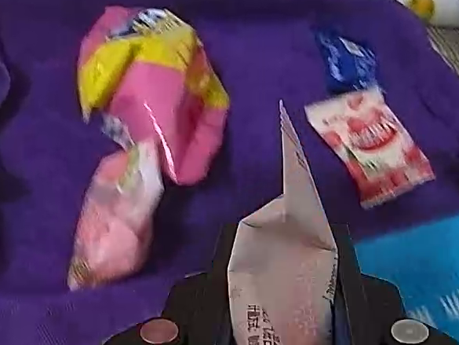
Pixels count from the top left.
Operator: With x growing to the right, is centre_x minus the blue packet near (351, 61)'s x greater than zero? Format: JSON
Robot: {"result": "no"}
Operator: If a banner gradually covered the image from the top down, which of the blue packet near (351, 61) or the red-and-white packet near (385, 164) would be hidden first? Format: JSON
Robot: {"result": "the blue packet"}
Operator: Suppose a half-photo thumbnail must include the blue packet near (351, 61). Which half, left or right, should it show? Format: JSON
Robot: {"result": "right"}
